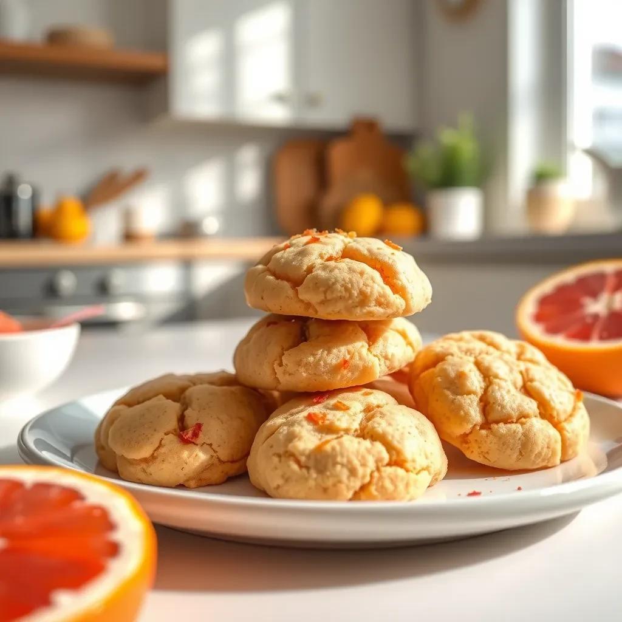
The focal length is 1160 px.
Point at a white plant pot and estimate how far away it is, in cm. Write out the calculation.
Location: (455, 212)
Edge pixels: (427, 215), (483, 211)
Size in pixels = sqrt((483 - 427)**2 + (215 - 211)**2) = 56 px
Real size ~ 9.4 cm
Depth = focal length * real size / size in pixels = 1160 * 9.4 / 56 = 194.7 cm
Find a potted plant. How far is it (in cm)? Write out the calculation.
Location: (451, 181)
Edge pixels: (447, 128), (455, 239)
Size in pixels = sqrt((455 - 447)**2 + (239 - 128)**2) = 111 px
Real size ~ 18.7 cm
Depth = focal length * real size / size in pixels = 1160 * 18.7 / 111 = 195.4 cm
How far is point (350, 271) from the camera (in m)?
0.918
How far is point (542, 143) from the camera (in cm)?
195.3
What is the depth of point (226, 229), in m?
2.178
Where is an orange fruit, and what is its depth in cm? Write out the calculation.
Location: (70, 221)
Edge pixels: (69, 242), (71, 197)
Size in pixels = sqrt((71 - 69)**2 + (242 - 197)**2) = 45 px
Real size ~ 7.4 cm
Depth = focal length * real size / size in pixels = 1160 * 7.4 / 45 = 190.8 cm
